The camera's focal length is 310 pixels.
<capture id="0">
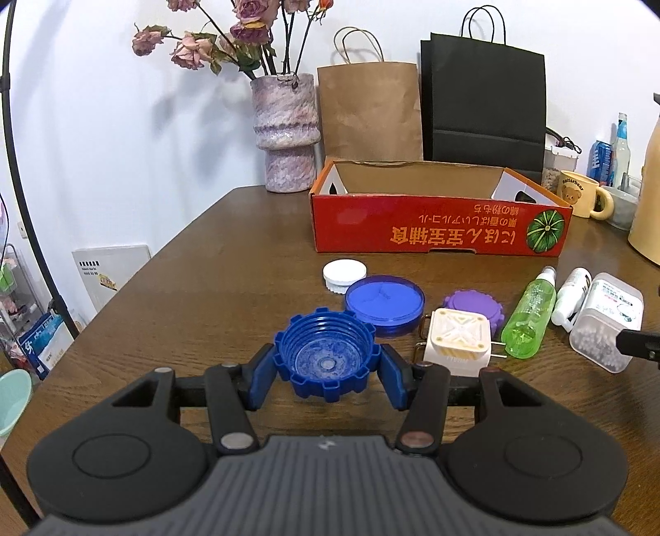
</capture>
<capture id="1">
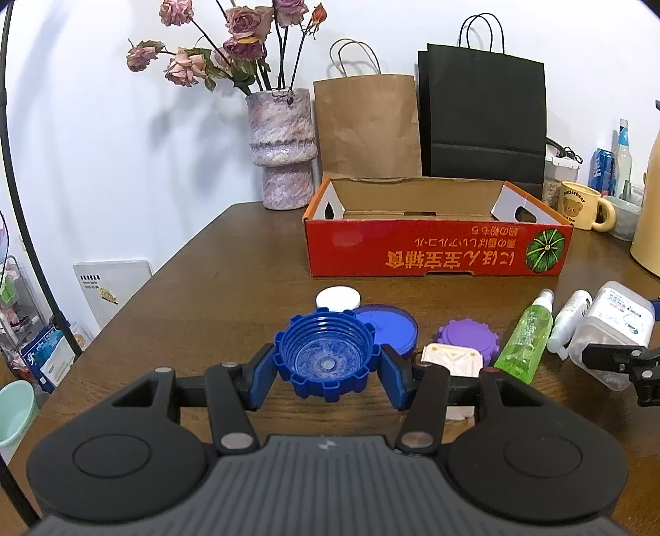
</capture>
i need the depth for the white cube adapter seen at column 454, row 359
7.3 in

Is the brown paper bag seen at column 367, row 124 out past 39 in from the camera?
no

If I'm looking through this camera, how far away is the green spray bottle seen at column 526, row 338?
7.6 in

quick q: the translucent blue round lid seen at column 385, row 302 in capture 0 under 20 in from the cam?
yes

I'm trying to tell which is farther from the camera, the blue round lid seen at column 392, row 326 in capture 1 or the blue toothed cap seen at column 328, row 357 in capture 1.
the blue round lid

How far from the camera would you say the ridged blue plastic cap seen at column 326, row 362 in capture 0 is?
5.9 in

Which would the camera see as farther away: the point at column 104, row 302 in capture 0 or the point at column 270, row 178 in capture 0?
the point at column 104, row 302 in capture 0

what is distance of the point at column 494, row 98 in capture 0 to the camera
17.9 in

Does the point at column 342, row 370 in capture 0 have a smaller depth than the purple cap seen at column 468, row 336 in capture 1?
yes

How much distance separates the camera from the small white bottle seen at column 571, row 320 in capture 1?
8.2 in

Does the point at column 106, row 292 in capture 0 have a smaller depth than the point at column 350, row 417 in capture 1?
no

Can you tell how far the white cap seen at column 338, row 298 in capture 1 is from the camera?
11.3 in

